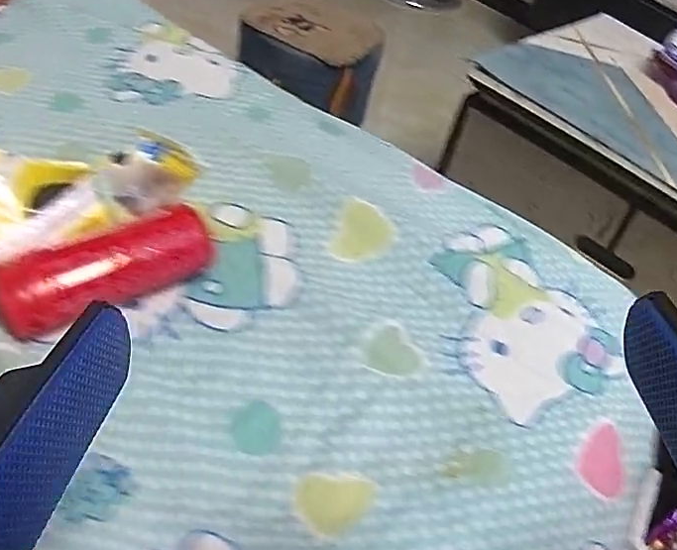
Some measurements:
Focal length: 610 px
(1) Compute the depth of pixel [406, 17] in camera coordinates.
Solution: around 2.073 meters
(2) Which one is less deep in the scene, pixel [123, 169] or pixel [496, 172]?
Solution: pixel [123, 169]
(3) the depth at pixel [526, 416]?
Solution: around 0.242 meters
(4) what is distance of pixel [582, 263] to the camera
Solution: around 0.336 meters
(5) distance pixel [496, 172] and pixel [406, 17]
Solution: around 1.411 meters
